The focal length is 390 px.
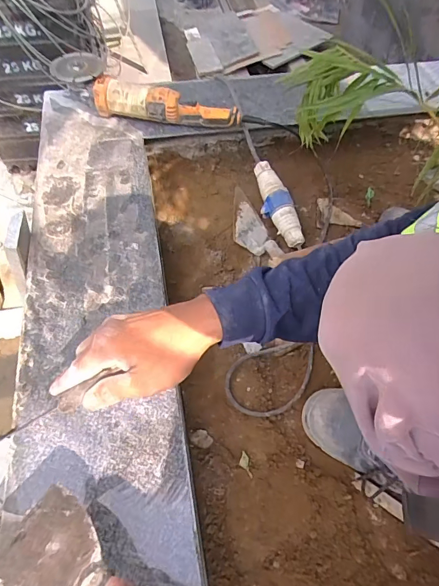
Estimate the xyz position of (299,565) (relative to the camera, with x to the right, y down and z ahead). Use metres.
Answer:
(0.104, 0.354, 0.495)

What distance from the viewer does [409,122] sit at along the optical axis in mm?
964

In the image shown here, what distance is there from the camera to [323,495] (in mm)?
544

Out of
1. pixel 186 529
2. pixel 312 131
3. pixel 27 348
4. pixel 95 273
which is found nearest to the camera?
pixel 186 529

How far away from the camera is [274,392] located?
62.8 cm

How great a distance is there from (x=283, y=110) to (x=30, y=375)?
79.8 centimetres

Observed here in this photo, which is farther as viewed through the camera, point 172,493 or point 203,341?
point 172,493

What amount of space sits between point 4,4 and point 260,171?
5.315ft

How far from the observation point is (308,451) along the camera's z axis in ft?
1.91

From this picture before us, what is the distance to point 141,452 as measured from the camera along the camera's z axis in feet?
1.57

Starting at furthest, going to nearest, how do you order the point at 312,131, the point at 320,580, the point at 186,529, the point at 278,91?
the point at 278,91 → the point at 312,131 → the point at 320,580 → the point at 186,529

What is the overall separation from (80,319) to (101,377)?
0.27 metres

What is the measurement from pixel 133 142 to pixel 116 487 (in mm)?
684

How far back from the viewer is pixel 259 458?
55.8 cm

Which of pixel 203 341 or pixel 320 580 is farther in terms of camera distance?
pixel 320 580

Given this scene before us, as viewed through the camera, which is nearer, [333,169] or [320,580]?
[320,580]

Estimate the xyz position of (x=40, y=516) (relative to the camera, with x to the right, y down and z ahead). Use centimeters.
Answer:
(-17.0, 21.2, 36.5)

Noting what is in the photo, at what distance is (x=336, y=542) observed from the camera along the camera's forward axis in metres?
0.51

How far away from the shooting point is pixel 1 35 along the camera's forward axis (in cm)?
177.5

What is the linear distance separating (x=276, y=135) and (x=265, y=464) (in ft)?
2.37

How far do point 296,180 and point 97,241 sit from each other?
47.3 centimetres

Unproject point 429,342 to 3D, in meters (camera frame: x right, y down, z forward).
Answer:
(0.105, 0.025, 0.193)

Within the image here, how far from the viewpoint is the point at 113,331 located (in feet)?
1.05
